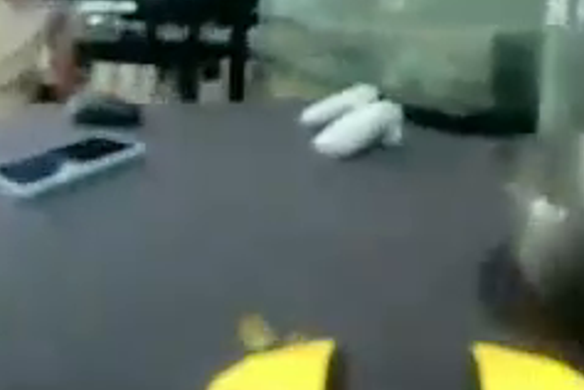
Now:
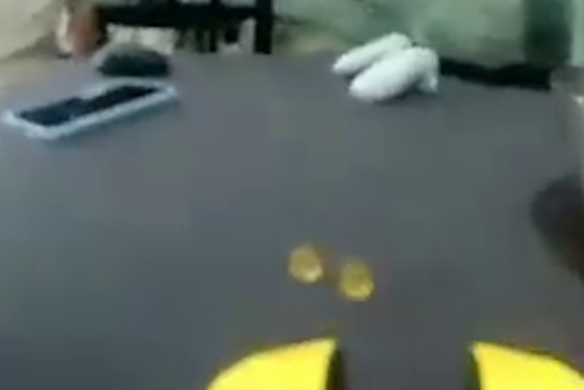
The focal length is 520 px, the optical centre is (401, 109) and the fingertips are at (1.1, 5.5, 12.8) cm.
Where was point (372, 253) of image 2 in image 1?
[330, 315]
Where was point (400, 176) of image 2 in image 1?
[355, 240]
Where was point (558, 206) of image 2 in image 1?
[501, 281]
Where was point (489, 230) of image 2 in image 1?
[444, 292]
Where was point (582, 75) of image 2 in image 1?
[526, 149]
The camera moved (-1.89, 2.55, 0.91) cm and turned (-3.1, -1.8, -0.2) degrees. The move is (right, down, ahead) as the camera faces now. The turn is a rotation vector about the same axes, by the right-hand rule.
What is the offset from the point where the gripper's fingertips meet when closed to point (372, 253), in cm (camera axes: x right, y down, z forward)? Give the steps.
Same point in image 1: (330, 315)
Lens distortion: too large to triangulate
Depth by eye ≈ 25.2 cm
Right of the camera ≈ -1.4 cm
Down from the camera ≈ 7.2 cm
From the fingertips = (right, down, depth) − fingertips = (-1.4, 7.2, 25.2) − (1.1, 5.5, 12.8) = (-2.5, 1.7, 12.4) cm
Between the fingers? no
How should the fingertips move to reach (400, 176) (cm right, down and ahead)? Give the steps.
Same point in image 1: (355, 240)
Lens distortion: too large to triangulate
Depth by eye ≈ 35.5 cm
Right of the camera = (x − centre x) × depth ÷ focal length = (400 − 401) × 35.5 ÷ 520 = -0.1 cm
Down from the camera = (y − centre y) × depth ÷ focal length = (176 − 109) × 35.5 ÷ 520 = 4.6 cm
From the fingertips = (right, down, depth) − fingertips = (-0.1, 4.6, 35.5) − (1.1, 5.5, 12.8) = (-1.2, -0.9, 22.7) cm
Between the fingers? no
